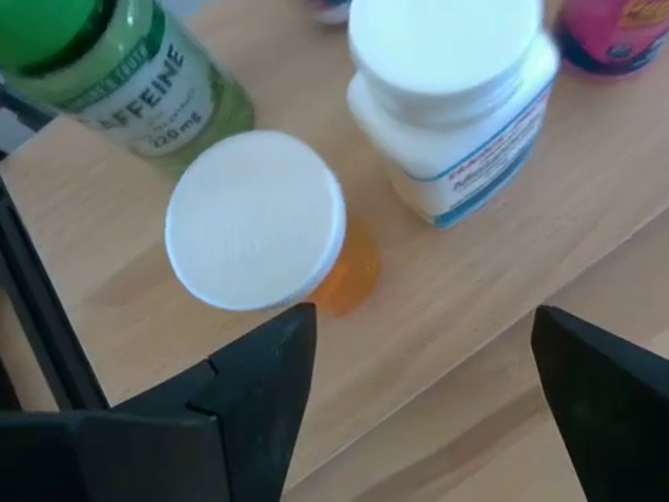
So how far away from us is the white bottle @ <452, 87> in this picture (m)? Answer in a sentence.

Judging by eye, the white bottle @ <452, 87> is 0.088 m from the camera.

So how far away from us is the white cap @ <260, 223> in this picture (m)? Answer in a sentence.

Judging by eye, the white cap @ <260, 223> is 0.104 m from the camera.

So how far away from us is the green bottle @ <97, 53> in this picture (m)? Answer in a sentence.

Judging by eye, the green bottle @ <97, 53> is 0.115 m from the camera.

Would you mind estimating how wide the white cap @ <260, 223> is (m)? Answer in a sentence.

The real-world width of the white cap @ <260, 223> is close to 0.043 m.

